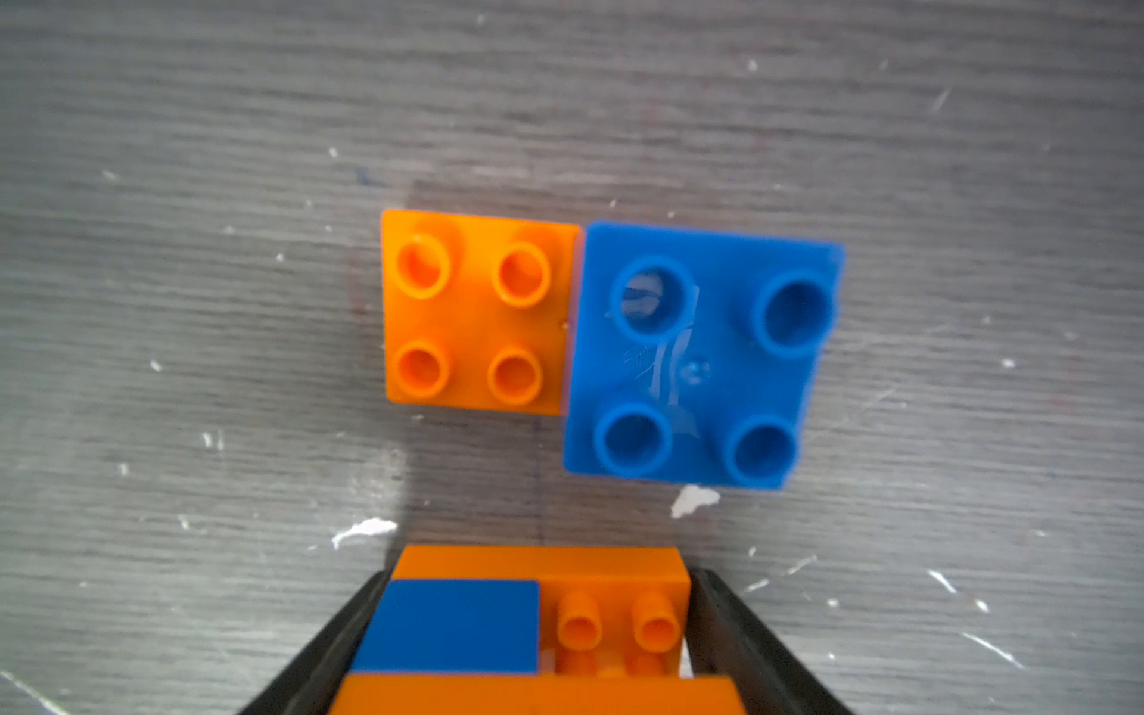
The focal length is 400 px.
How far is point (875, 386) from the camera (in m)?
0.08
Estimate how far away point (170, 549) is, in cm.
9.3
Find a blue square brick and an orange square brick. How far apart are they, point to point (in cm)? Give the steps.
Blue square brick: pixel (443, 627), depth ≈ 7.5 cm
Orange square brick: pixel (474, 274), depth ≈ 6.3 cm
Difference in the image plane ≈ 6.0 cm
Depth difference = 7.5 - 6.3 = 1.2 cm
Straight-line distance = sqrt(difference in the image plane^2 + depth difference^2) = sqrt(6.0^2 + 1.2^2) = 6.1 cm
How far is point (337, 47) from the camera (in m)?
0.07
